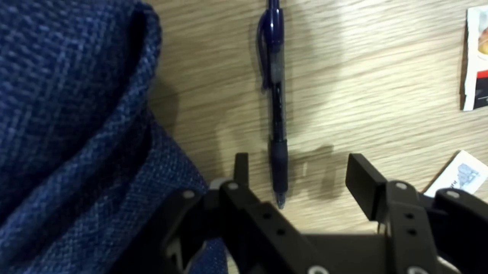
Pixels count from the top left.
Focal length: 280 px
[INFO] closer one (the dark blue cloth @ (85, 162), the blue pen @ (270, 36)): dark blue cloth
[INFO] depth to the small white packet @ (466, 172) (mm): 209
